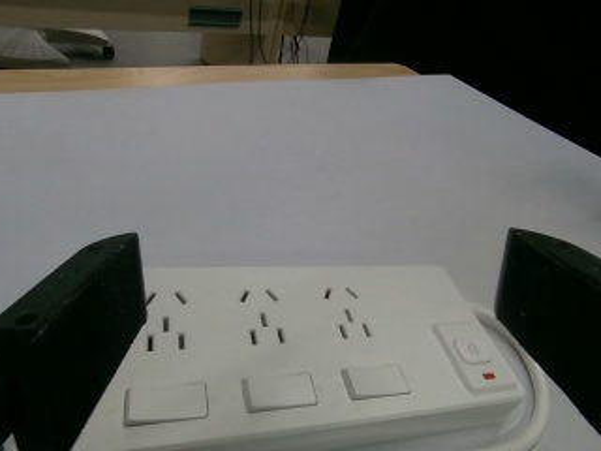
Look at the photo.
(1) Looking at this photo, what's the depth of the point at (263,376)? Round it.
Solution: 17 cm.
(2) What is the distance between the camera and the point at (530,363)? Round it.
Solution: 24 cm.
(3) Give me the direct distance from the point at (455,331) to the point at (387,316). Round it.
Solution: 4 cm.
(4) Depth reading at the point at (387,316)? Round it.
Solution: 21 cm.
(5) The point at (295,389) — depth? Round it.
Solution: 17 cm.
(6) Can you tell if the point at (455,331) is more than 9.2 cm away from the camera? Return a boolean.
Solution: True
